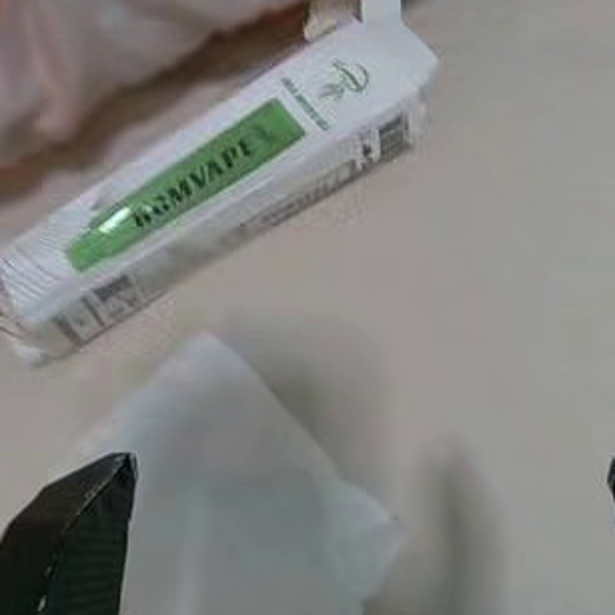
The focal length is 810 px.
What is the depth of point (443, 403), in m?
0.220
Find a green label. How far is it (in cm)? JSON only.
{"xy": [215, 189], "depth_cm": 22.7}
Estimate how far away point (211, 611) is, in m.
0.205
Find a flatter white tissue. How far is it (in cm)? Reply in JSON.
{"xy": [235, 545], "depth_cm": 20.9}
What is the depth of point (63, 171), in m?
0.249
